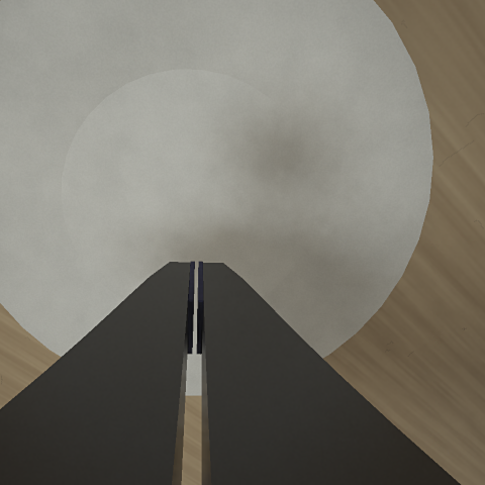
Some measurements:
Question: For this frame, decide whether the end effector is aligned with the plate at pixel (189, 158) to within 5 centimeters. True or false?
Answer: true

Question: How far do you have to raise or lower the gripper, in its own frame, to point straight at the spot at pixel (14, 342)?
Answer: down: 9.7 centimeters

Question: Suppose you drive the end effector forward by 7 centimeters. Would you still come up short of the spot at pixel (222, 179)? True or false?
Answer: true

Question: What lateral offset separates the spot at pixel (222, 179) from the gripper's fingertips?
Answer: right: 1.3 centimeters

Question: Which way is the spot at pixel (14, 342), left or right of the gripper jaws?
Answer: left

